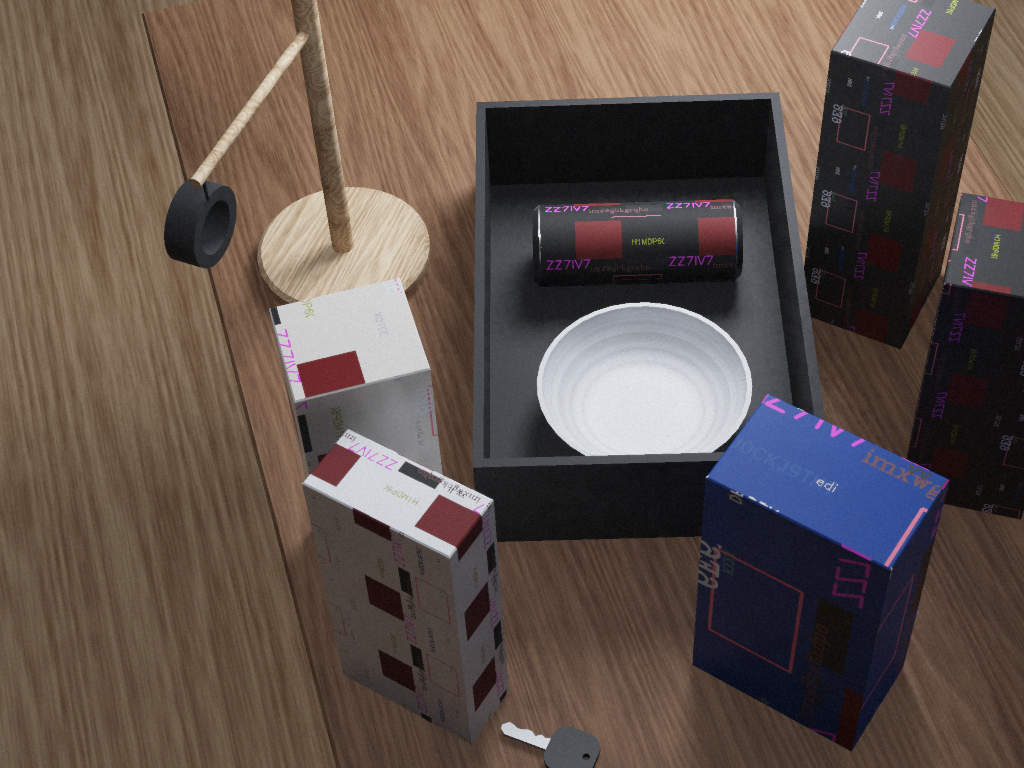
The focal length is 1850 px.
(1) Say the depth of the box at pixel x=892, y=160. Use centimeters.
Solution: About 106.5 centimeters
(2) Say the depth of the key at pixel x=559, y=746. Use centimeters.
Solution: About 100.9 centimeters
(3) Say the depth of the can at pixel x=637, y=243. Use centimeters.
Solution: About 117.9 centimeters
